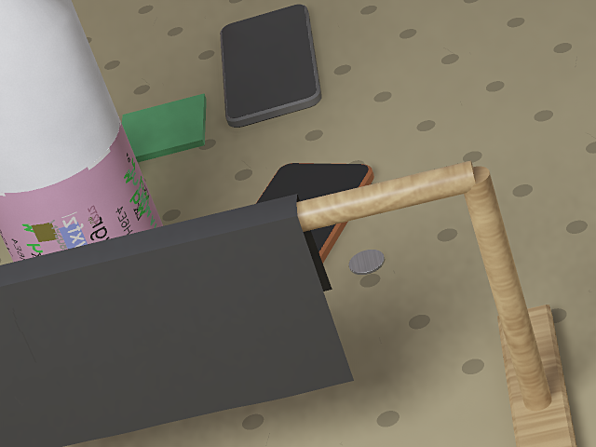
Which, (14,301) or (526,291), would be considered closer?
(14,301)

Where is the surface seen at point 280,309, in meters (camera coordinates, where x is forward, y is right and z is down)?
(0.917, -0.009, 0.043)

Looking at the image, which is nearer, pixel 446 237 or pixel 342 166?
pixel 446 237

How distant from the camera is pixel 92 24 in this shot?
149.5cm

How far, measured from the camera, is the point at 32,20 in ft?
3.165

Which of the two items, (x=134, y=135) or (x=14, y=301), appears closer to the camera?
(x=14, y=301)

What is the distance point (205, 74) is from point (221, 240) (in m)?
0.497

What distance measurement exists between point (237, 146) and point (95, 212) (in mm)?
274

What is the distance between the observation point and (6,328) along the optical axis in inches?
36.44

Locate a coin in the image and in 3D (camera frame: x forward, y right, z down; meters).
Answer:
[366, 262], at (1.127, 0.042, 0.024)

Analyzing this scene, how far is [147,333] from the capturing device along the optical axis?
92.6cm

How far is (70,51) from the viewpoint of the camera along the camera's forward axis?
0.982 metres

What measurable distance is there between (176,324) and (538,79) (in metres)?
0.414

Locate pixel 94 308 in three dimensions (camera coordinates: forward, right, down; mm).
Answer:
(918, -101, 42)

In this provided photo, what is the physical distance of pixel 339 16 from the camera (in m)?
1.389

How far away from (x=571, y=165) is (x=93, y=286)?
36.8 centimetres

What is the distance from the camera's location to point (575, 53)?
1.253 metres

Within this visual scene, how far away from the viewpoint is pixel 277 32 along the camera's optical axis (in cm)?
137.9
